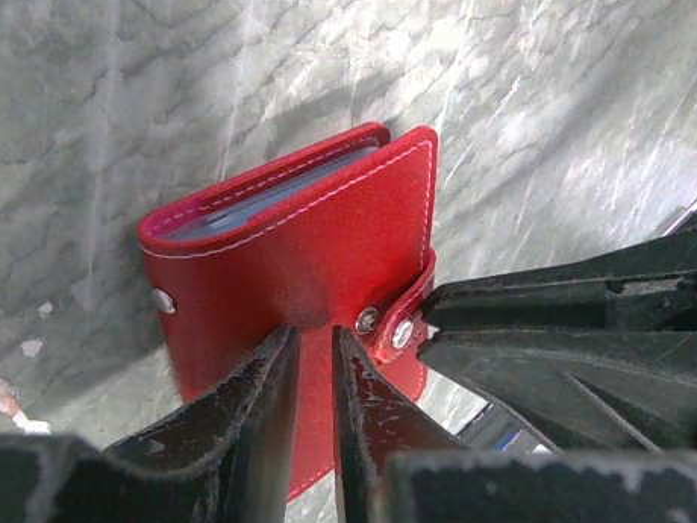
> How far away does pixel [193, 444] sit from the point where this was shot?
approx. 3.3 inches
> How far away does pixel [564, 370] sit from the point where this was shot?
approx. 5.9 inches
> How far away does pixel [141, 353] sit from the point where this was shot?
approx. 5.5 inches
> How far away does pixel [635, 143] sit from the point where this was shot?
approx. 12.2 inches
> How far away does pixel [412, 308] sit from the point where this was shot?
approx. 6.8 inches
